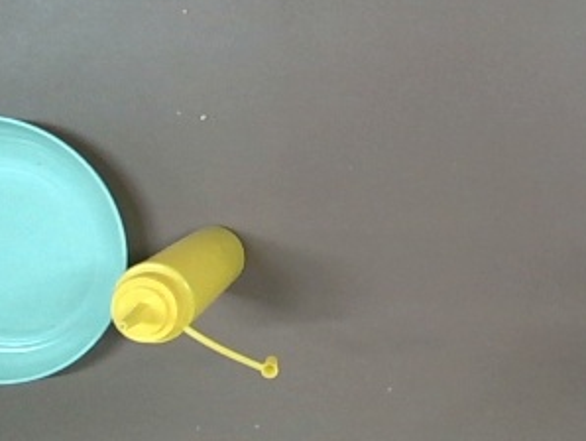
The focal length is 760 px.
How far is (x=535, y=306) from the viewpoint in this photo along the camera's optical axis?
563 millimetres

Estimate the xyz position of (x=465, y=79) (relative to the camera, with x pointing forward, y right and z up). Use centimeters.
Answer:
(54.3, 12.6, 10.3)

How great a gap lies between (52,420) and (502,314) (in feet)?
1.183

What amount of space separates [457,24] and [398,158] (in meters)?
0.107

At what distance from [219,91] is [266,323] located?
0.585 feet

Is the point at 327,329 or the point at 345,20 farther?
the point at 327,329

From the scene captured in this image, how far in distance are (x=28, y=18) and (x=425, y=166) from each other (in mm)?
307

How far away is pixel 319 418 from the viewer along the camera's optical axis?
605mm

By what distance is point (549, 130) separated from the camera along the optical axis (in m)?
0.539

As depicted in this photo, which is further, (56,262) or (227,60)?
(56,262)

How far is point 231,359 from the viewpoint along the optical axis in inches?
23.92

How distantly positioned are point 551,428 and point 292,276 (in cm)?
23.5

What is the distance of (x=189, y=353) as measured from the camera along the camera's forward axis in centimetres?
61.1

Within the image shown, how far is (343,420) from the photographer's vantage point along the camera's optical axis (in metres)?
0.602

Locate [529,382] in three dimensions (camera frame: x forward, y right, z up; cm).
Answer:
(57.4, 18.3, -12.7)

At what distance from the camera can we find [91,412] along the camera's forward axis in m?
0.633

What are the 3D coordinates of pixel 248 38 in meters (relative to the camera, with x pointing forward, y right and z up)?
(0.563, -0.031, 0.132)

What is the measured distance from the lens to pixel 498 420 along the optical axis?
1.913 feet

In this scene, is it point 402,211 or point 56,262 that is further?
point 56,262

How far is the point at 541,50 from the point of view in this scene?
0.530 meters
